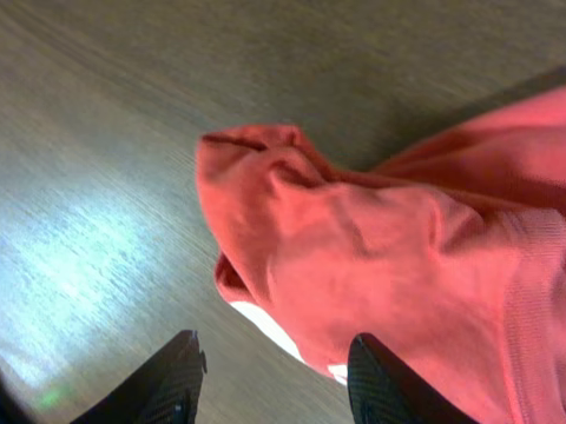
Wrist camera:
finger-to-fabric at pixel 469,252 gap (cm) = 10
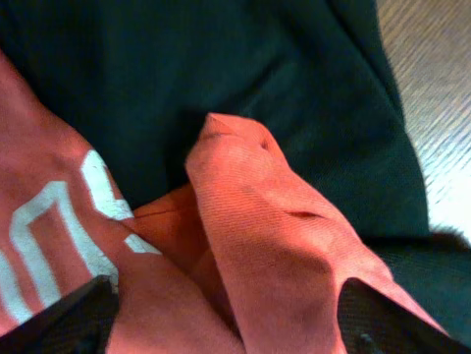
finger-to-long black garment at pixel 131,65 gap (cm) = 10
